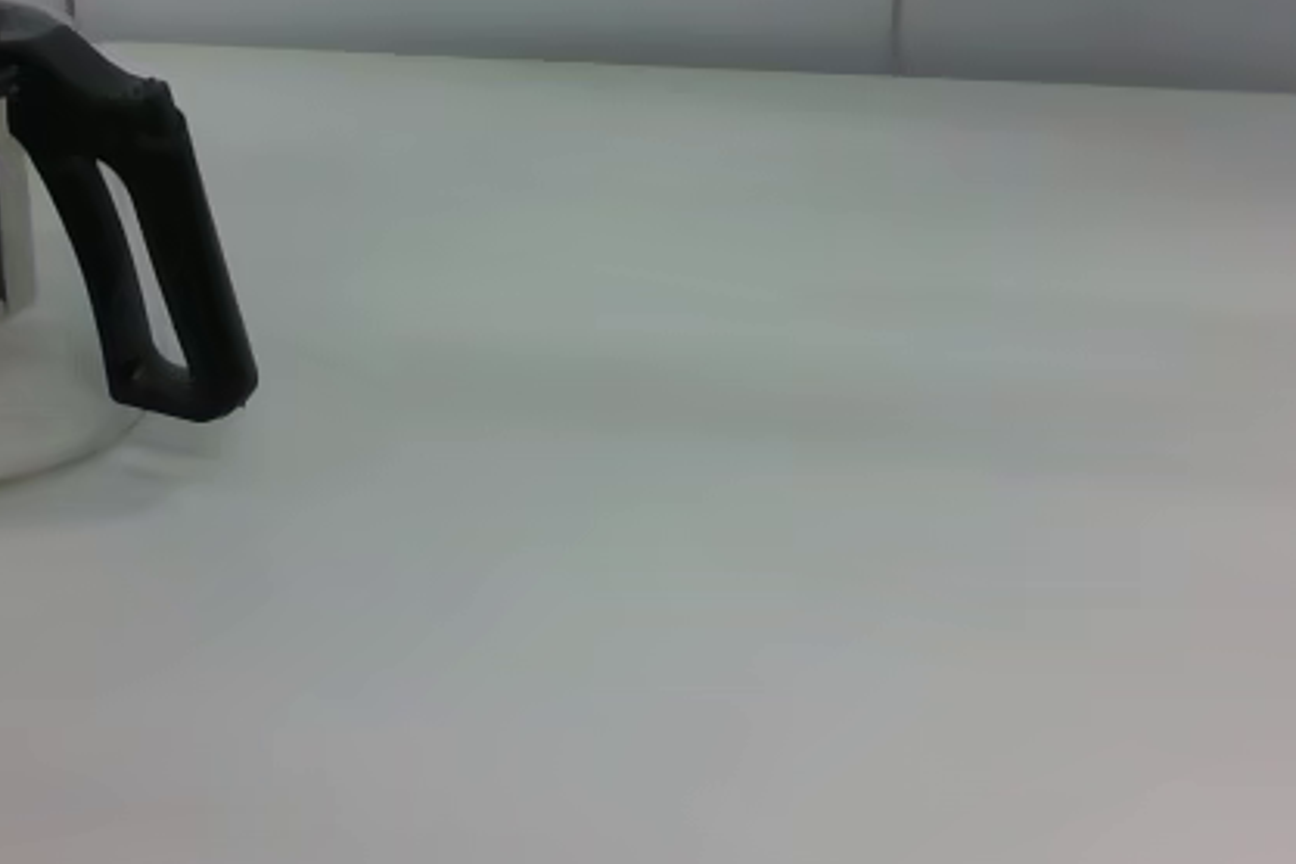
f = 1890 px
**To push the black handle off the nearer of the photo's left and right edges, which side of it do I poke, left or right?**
right

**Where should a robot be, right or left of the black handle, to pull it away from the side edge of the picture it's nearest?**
right

